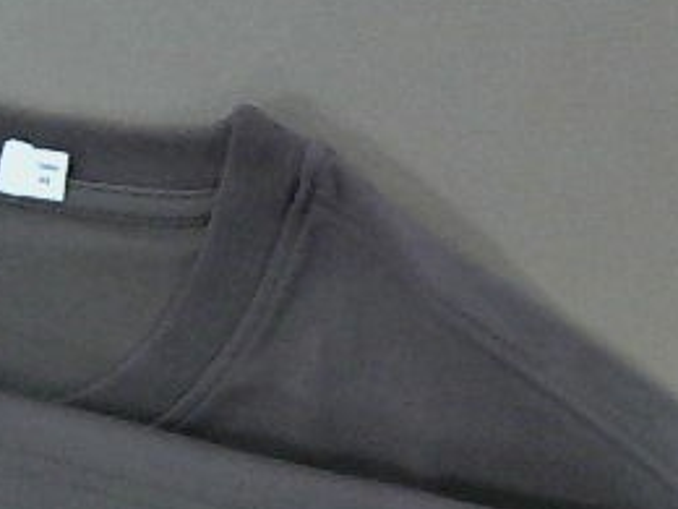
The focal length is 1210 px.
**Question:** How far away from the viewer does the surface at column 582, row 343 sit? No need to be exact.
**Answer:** 0.28 meters

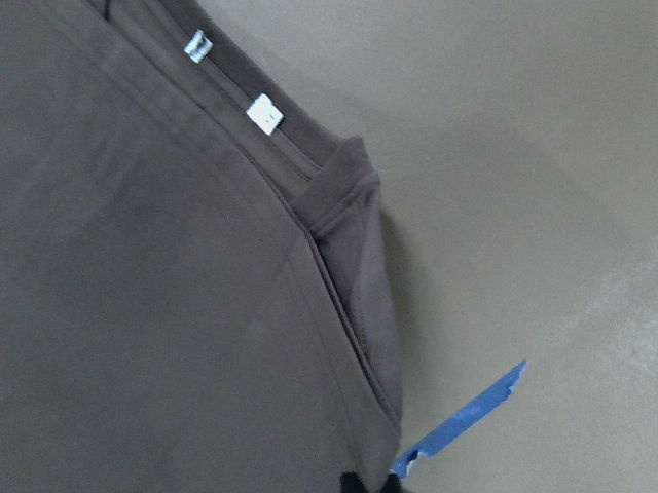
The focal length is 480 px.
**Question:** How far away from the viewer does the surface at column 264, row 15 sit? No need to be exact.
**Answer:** 0.26 meters

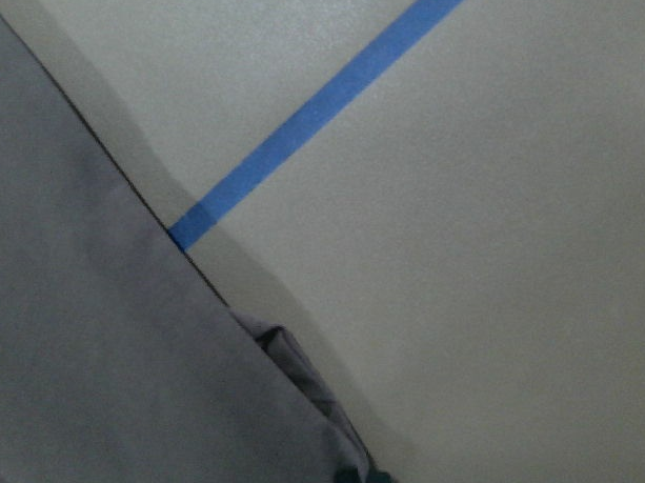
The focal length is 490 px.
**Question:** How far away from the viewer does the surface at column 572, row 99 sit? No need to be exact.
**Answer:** 0.15 meters

